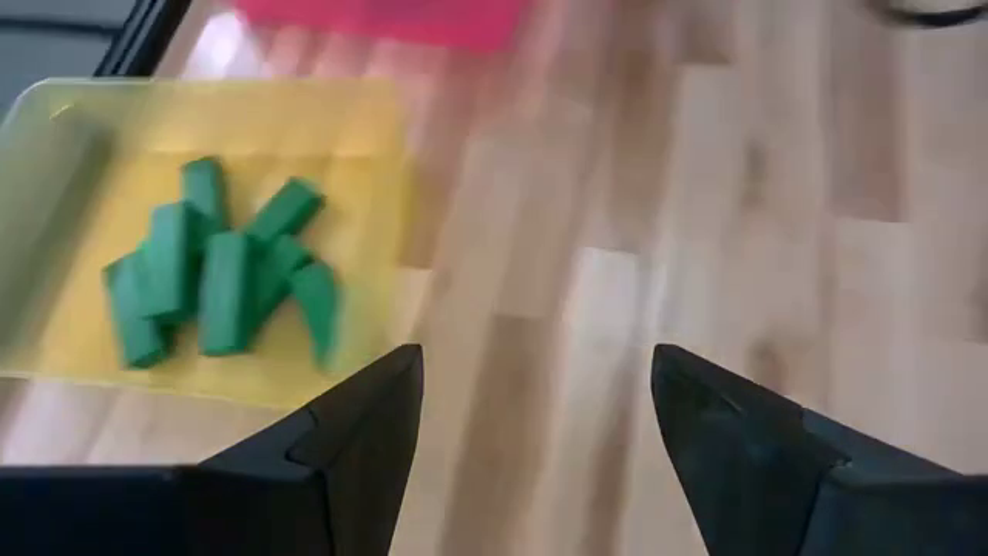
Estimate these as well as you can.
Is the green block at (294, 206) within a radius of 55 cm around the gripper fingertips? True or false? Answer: True.
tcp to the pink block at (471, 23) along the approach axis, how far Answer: 287 mm.
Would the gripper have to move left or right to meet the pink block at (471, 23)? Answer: Left.
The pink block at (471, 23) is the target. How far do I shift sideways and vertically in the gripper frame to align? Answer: 29 mm to the left; 106 mm up.
